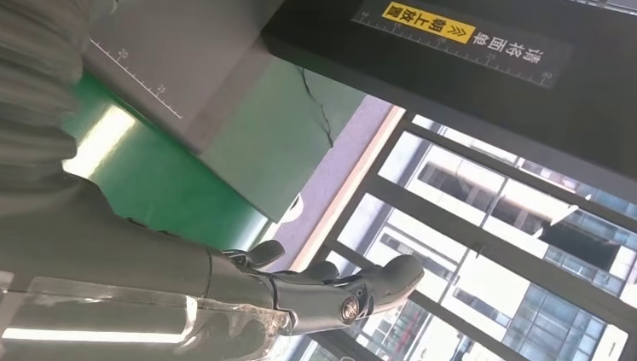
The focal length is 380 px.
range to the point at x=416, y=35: 0.358m
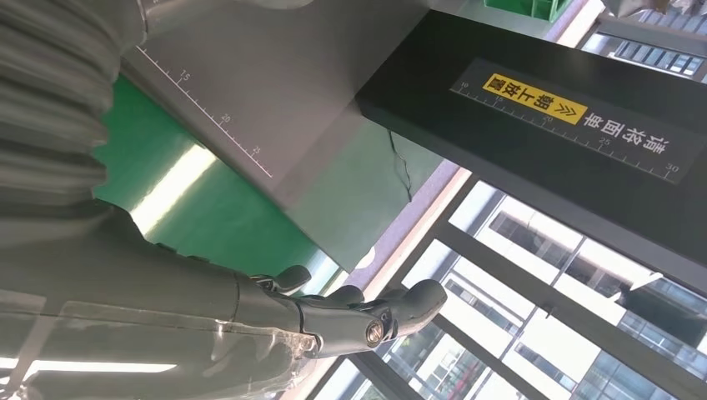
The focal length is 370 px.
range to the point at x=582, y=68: 0.329m
